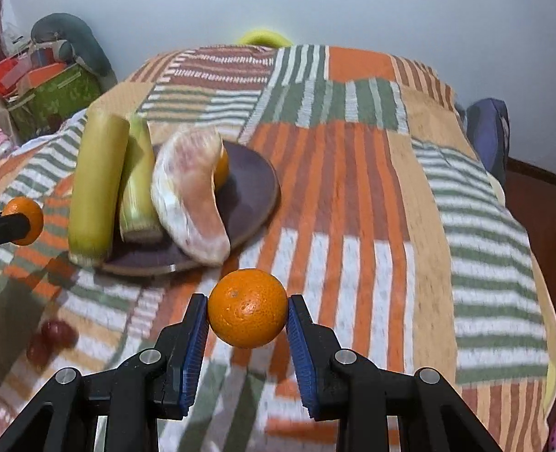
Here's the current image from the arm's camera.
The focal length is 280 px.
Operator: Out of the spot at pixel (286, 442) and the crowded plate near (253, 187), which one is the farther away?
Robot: The crowded plate near (253, 187)
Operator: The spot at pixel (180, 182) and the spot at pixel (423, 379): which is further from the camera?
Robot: The spot at pixel (180, 182)
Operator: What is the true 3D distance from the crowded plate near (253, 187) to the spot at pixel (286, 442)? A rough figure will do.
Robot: 20 cm
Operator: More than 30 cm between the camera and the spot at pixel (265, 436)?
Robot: Nope
